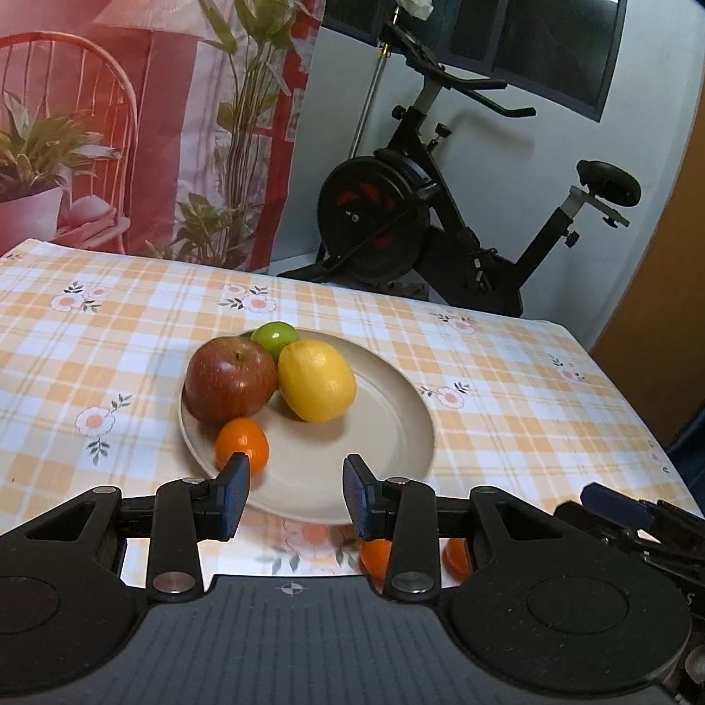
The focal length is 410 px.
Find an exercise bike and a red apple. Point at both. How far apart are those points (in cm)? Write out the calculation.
Exercise bike: at (375, 203), depth: about 131.4 cm
Red apple: at (230, 380), depth: about 26.5 cm
Difference across the image: about 66.4 cm
Depth difference = 131.4 - 26.5 = 104.9 cm
Total distance = sqrt(difference across the image^2 + depth difference^2) = sqrt(66.4^2 + 104.9^2) = 124.1 cm
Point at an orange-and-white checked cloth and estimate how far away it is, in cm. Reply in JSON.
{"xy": [61, 350], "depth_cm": 32.7}
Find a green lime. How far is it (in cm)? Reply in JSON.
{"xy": [275, 334], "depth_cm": 32.4}
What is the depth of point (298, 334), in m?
0.369
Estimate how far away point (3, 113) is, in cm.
35.6
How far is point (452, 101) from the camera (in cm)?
121.1
